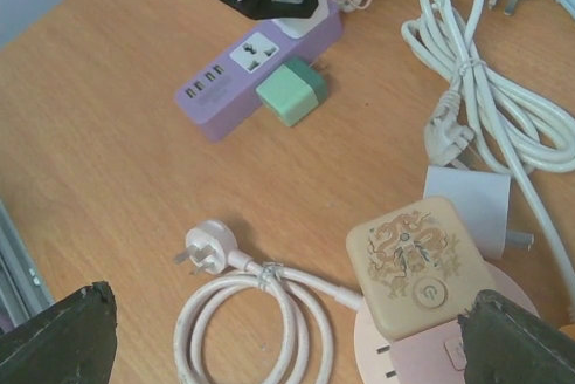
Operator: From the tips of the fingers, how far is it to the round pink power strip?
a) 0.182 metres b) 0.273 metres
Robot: a
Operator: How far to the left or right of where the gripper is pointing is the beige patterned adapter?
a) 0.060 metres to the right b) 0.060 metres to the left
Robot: a
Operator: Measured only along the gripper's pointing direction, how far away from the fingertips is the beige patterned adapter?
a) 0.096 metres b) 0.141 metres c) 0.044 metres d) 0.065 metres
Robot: a
